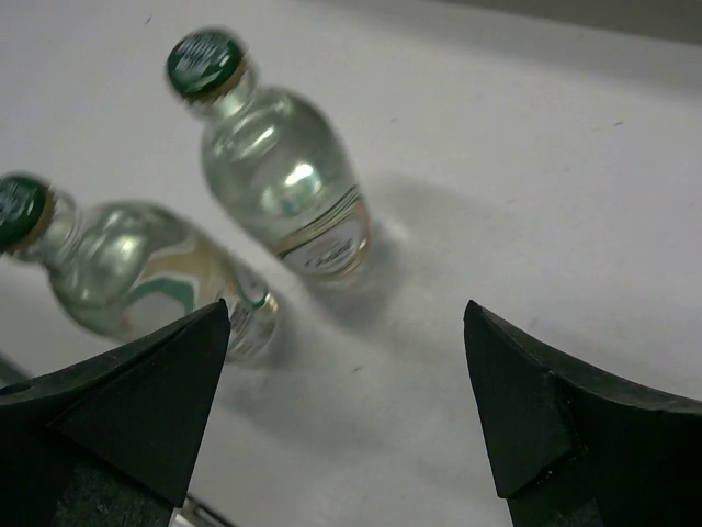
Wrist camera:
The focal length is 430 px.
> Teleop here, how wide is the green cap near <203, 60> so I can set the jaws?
About 2.6 cm.
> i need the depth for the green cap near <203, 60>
About 13.8 cm.
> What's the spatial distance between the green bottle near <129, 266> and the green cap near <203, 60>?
About 8.1 cm.
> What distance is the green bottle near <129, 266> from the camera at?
About 16.5 cm.
